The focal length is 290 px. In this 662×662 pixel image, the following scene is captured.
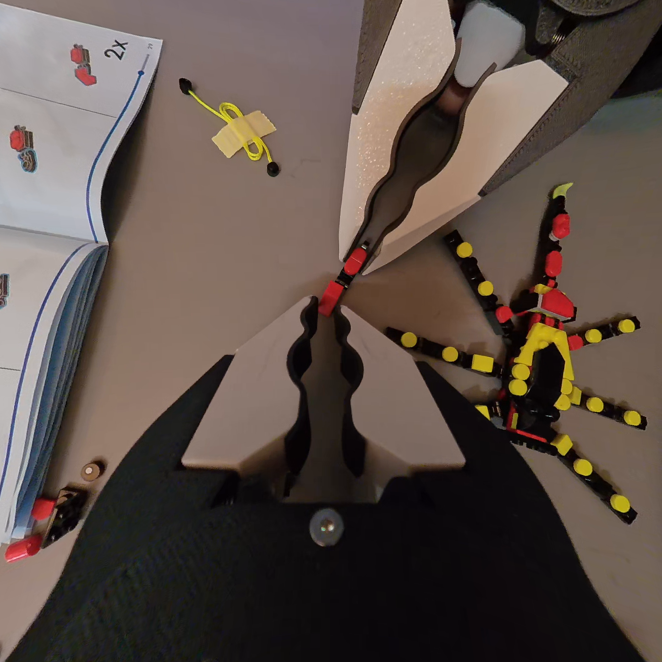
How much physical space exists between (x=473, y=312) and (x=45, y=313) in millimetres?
207

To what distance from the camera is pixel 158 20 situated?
0.169m

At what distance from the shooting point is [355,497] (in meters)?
0.143

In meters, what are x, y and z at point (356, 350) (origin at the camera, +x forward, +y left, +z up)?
(0.100, -0.009, -0.007)

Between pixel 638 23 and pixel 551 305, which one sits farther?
pixel 551 305

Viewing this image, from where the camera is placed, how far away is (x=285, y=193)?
162 mm

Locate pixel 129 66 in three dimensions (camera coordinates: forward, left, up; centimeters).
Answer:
(16.0, 11.2, 14.8)

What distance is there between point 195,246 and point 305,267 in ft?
0.192

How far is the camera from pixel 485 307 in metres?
0.161

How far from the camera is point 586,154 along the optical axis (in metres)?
0.193

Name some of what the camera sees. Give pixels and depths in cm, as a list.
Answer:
- open instruction booklet [46,176]: 13.3 cm

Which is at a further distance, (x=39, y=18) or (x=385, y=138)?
(x=39, y=18)

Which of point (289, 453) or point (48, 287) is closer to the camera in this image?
point (289, 453)

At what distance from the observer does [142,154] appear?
15.6 centimetres

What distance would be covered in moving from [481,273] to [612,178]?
0.133 m

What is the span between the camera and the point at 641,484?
161 millimetres

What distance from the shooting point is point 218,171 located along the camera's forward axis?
16.0 centimetres

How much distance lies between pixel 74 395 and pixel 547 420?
0.740ft
